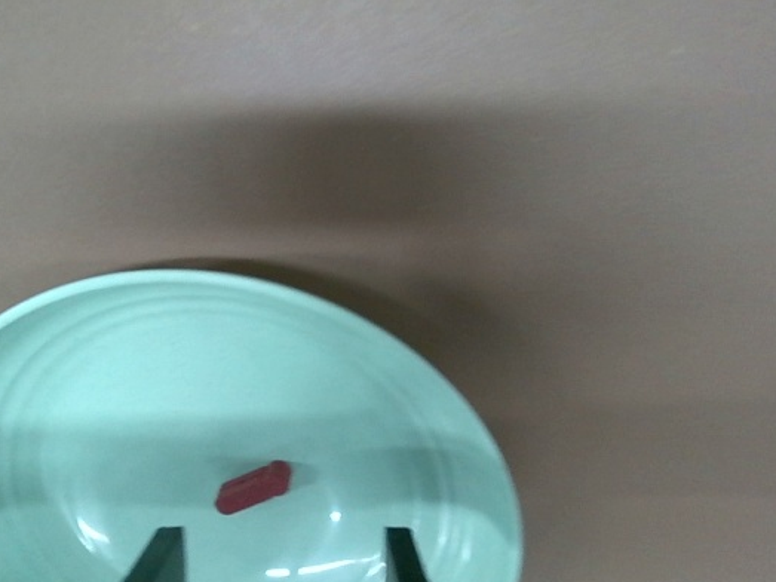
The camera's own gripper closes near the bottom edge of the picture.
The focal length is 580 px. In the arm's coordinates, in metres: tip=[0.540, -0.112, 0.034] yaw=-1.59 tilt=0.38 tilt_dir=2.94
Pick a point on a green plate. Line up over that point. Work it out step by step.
Green plate: at (17, 404)
Spot straight below the gripper: (294, 479)
Offset right in the image ~ -0.089 m
Offset up in the image ~ 0.029 m
Image right, in the arm's axes = (cos(yaw), sin(yaw)) = (cos(-1.59), sin(-1.59)) = (-0.019, -1.000)
Image up, in the arm's axes = (-sin(yaw), cos(yaw)) = (1.000, -0.019)
Move = offset right * image right + offset up * image up = -0.089 * (-0.019, -1.000) + 0.029 * (1.000, -0.019) = (0.031, 0.088) m
New position = tip + move = (0.540, -0.112) + (0.031, 0.088) = (0.571, -0.024) m
Distance to move = sqrt(0.031**2 + 0.088**2) = 0.093 m
Lined up before moving (within 0.02 m)? 0.093 >= 0.02, so no
